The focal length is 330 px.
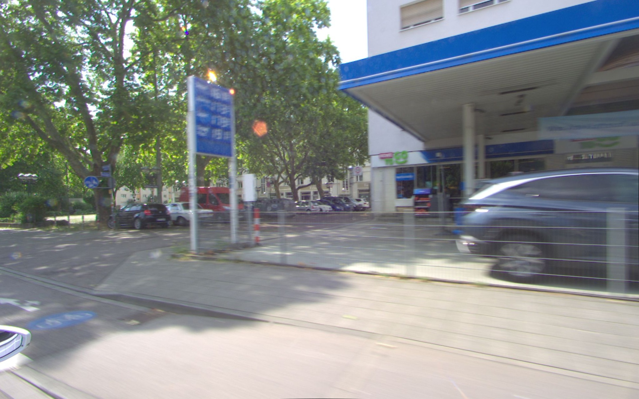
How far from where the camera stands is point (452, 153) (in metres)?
18.0

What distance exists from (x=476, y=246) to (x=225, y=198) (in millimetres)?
20820

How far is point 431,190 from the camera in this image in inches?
745

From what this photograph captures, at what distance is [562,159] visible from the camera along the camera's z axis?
15.8m

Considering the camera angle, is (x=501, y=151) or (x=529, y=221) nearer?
(x=529, y=221)

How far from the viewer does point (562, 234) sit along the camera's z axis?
4.57 m

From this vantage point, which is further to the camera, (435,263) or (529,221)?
(435,263)

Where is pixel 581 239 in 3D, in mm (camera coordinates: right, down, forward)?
(3582, 450, 4465)

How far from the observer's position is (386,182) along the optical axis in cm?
2009

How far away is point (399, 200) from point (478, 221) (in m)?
14.8

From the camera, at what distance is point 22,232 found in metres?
17.8

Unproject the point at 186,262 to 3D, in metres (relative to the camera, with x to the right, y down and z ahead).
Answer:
(-2.95, 1.23, 7.26)

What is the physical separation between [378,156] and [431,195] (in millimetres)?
4107

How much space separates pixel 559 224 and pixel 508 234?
733 millimetres

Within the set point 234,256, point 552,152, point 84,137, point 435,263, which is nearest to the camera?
point 435,263

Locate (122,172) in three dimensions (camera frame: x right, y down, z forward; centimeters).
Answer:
(-3736, -613, 6188)

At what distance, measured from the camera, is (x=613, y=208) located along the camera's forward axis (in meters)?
4.35

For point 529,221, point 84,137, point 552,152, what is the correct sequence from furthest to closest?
point 84,137, point 552,152, point 529,221

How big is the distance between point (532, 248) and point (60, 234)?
18980 mm

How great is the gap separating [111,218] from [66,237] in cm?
417

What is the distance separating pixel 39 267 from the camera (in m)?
8.19

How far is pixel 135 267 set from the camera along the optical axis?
7.39 meters

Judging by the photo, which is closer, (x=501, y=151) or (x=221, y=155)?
(x=221, y=155)
